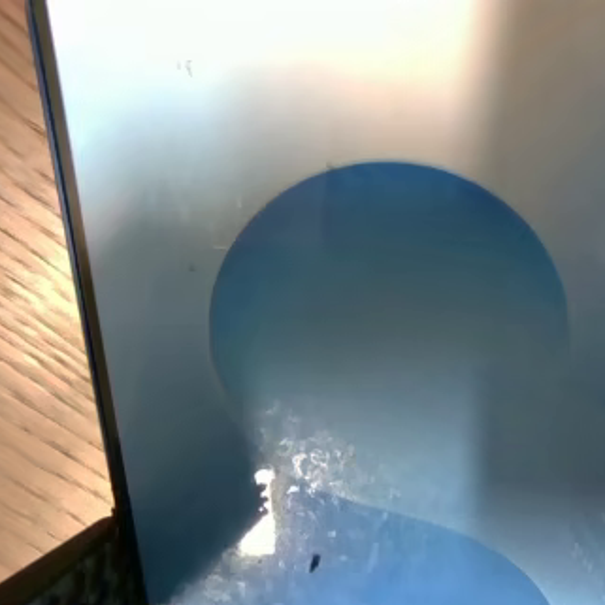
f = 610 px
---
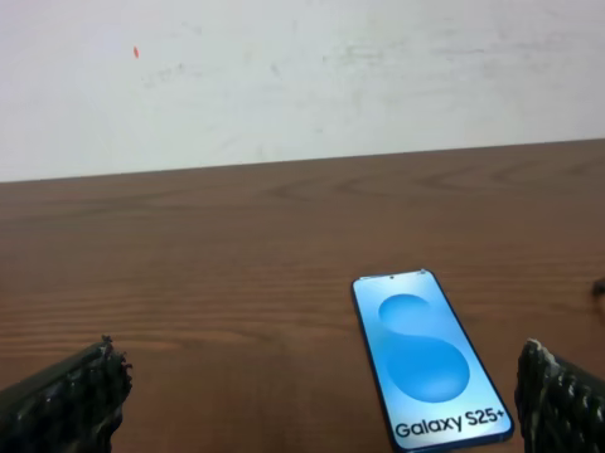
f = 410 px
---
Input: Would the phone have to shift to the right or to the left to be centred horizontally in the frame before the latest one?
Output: Left
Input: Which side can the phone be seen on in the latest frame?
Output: Right
